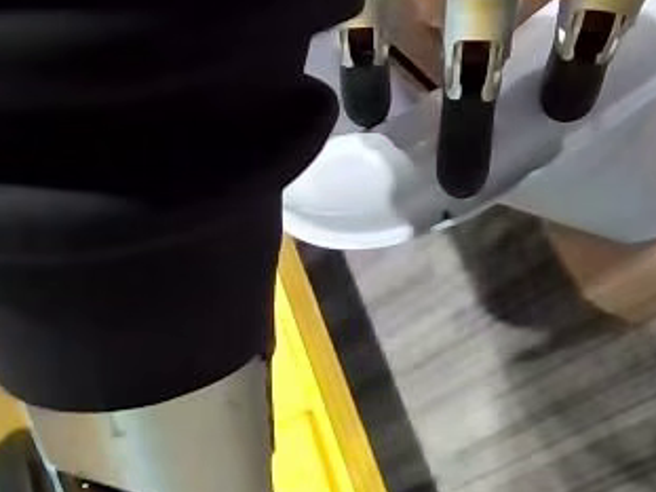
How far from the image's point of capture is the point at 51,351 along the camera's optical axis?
0.210 ft

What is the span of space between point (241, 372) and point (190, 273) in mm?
16

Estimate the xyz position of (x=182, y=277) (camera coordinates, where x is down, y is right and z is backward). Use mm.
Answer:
(3, -14, -62)

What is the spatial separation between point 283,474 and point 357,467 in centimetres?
6.3

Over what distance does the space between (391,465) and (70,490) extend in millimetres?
672

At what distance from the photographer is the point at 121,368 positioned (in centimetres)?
6.5

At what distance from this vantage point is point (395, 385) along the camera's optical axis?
72.1 cm

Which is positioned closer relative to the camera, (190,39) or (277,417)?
(190,39)

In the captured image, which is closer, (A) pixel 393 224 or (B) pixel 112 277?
(B) pixel 112 277

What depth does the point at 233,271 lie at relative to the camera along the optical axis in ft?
0.215

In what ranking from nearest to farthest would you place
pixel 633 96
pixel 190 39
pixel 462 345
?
pixel 190 39 < pixel 633 96 < pixel 462 345

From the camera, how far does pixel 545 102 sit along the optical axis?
150 mm

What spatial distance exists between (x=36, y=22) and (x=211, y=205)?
0.062 feet

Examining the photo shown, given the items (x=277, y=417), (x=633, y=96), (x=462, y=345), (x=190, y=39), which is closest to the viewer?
(x=190, y=39)

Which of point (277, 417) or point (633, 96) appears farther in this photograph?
point (277, 417)

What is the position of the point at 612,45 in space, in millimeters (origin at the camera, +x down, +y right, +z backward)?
(-41, 59, -128)

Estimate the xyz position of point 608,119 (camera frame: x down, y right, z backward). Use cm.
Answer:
(-3.4, 7.5, -16.6)

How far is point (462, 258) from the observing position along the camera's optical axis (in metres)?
0.704

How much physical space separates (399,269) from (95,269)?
0.697 metres

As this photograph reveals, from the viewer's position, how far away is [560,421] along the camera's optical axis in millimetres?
608

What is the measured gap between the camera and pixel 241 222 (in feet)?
0.206

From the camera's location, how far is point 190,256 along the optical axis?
0.202ft

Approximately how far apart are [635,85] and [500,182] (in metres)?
0.041
